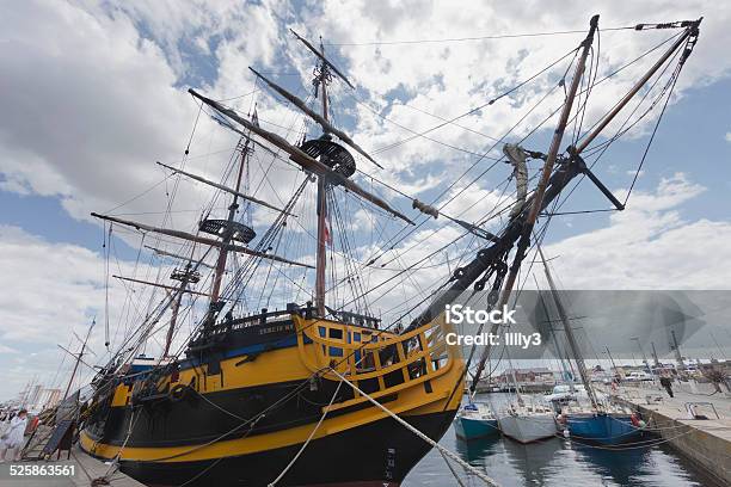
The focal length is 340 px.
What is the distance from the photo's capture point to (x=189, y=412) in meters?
11.1

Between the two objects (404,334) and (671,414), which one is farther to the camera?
(671,414)

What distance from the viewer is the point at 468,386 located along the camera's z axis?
34.6ft

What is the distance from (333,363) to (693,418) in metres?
18.2

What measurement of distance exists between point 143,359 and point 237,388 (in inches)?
473

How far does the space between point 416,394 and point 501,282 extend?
3.78 metres

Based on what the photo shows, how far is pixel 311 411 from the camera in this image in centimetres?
920

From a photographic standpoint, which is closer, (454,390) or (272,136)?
(454,390)

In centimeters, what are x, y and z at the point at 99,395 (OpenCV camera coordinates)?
(-1503, 861, 1944)

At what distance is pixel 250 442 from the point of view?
9656 millimetres

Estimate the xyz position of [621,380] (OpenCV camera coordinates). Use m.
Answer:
(44.87, 23.95, 60.19)

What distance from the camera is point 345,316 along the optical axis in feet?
36.7

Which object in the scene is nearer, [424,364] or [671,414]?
[424,364]

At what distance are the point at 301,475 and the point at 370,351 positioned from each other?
370cm

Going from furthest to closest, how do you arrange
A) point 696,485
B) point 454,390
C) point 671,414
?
1. point 671,414
2. point 696,485
3. point 454,390

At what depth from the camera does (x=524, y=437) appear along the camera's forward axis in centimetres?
2327

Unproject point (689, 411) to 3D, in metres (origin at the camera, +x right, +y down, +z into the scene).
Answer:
(15.54, 8.04, 16.47)

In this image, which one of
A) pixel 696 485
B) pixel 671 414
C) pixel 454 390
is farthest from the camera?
pixel 671 414

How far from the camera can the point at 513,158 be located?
10148 mm

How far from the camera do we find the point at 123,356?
18344 millimetres

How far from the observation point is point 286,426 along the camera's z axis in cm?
932

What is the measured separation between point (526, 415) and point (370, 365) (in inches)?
773

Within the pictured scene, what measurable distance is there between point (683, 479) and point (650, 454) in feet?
17.8
